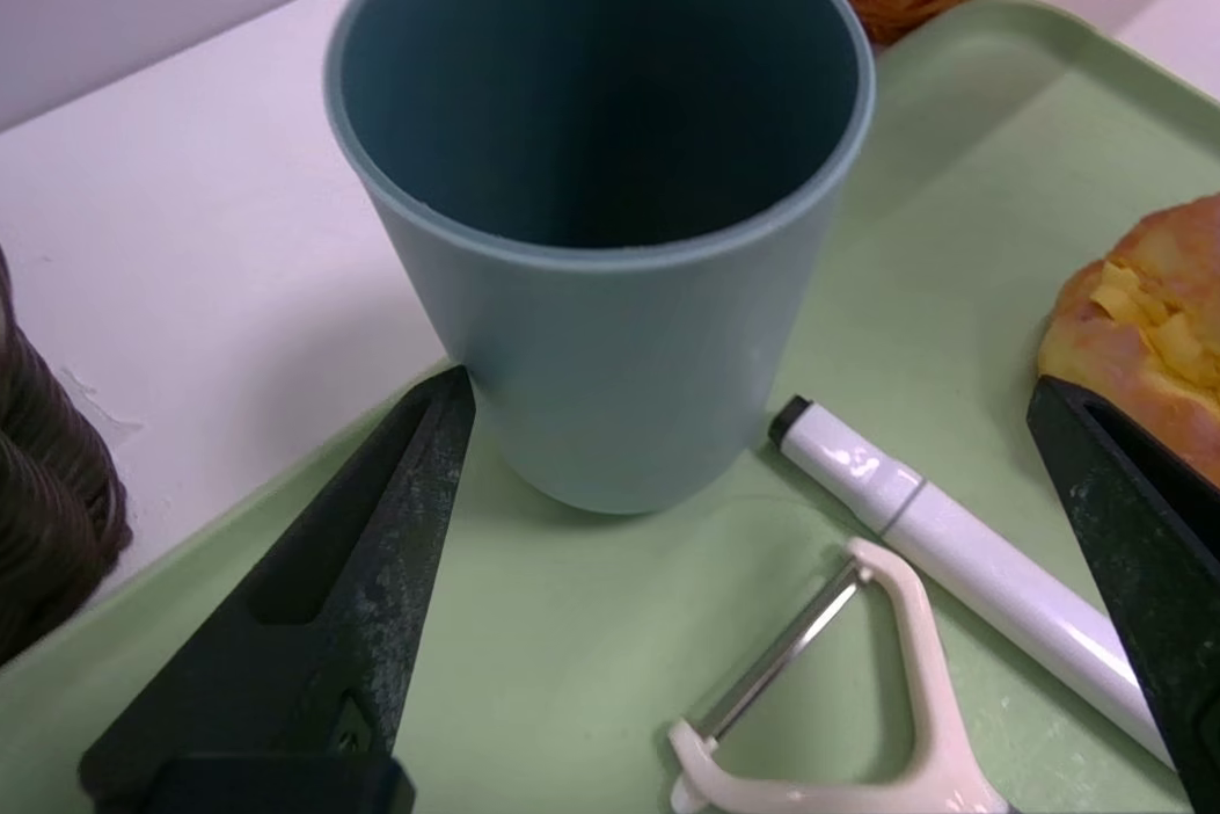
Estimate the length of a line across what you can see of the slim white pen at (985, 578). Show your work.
Actual size ≈ 1.7 cm
Endpoints: (966, 604), (1013, 545)
Size in pixels = √((1013 - 966)² + (604 - 545)²) = 75 px
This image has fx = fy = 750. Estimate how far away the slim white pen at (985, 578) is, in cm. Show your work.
Distance from the camera = focal length × actual size / size in pixels = 750 × 1.7 / 75 = 17.0 cm
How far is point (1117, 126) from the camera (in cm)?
25.2
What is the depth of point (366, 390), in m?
0.198
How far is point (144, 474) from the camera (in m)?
0.185
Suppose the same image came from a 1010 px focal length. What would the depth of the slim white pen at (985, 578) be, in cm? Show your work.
Distance from the camera = focal length × actual size / size in pixels = 1010 × 1.7 / 75 = 22.9 cm
